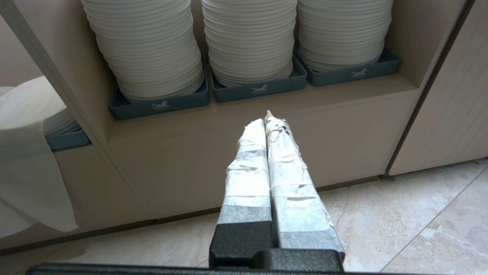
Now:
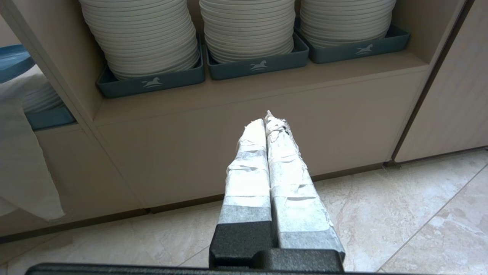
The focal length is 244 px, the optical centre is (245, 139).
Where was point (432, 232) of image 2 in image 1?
[423, 243]
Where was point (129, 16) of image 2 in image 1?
[140, 47]
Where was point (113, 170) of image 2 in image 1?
[124, 185]
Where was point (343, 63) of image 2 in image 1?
[339, 87]
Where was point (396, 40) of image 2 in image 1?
[388, 64]
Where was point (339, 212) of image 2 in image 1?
[336, 224]
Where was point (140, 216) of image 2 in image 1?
[147, 227]
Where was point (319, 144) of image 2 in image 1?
[316, 160]
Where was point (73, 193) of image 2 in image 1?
[85, 206]
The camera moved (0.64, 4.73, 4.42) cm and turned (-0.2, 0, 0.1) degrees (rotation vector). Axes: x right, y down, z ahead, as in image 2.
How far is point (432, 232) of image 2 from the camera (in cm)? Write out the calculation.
Match in image 1: (423, 243)
Lens distortion: small
Without the rotation = (423, 243) rotated by (0.2, 0, -0.1) degrees = (423, 242)
Shift in y = 242 − 232 = 10 px
Pixels from centre = 242 − 139 = 103 px
Depth = (focal length × move down − pixels from centre × move ahead) ÷ shift = (244 × 4.73 − 103 × 4.42) ÷ 10 = (1154.12 − 455.26) ÷ 10 = 698.86 ÷ 10 = 69.9 cm
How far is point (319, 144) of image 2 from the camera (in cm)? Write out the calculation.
Match in image 1: (316, 160)
Lens distortion: small
Without the rotation = (316, 160) rotated by (0.2, 0, -0.1) degrees = (316, 159)
Shift in y = 159 − 144 = 15 px
Pixels from centre = 159 − 139 = 20 px
Depth = (focal length × move down − pixels from centre × move ahead) ÷ shift = (244 × 4.73 − 20 × 4.42) ÷ 15 = (1154.12 − 88.4) ÷ 15 = 1065.72 ÷ 15 = 71.0 cm
